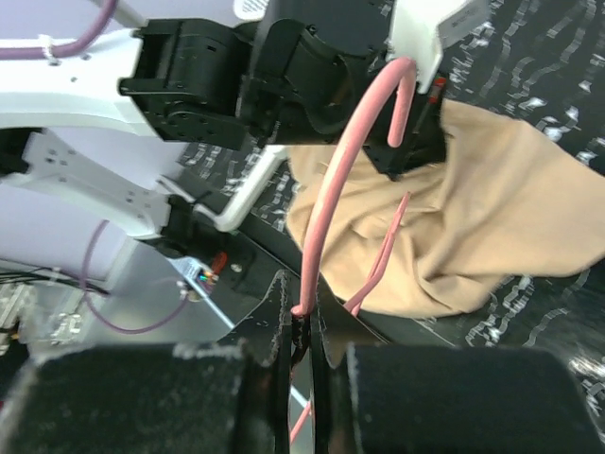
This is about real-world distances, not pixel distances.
**Question:** Give me the direct distance from the point at (577,43) to the point at (570,49).
**Answer:** My estimate is 9 mm.

**Question:** Give me the direct distance from the point at (205,392) to the point at (580,289).
**Answer:** My estimate is 409 mm.

**Question:** Give me the direct distance from the point at (153,121) to the point at (213,196).
**Answer:** My estimate is 468 mm.

**Question:** Let me know the depth of the point at (153,121).
**Answer:** Approximately 264 mm.

**Question:** Distance of the point at (580,289) from the lens?
**Answer:** Somewhere near 343 mm.

**Question:** What's the distance from my viewpoint to the point at (266,318)?
**Answer:** Maybe 98 mm.

**Question:** If I'm looking through this camera, how far away is the point at (213,196)?
**Answer:** It's about 726 mm away.

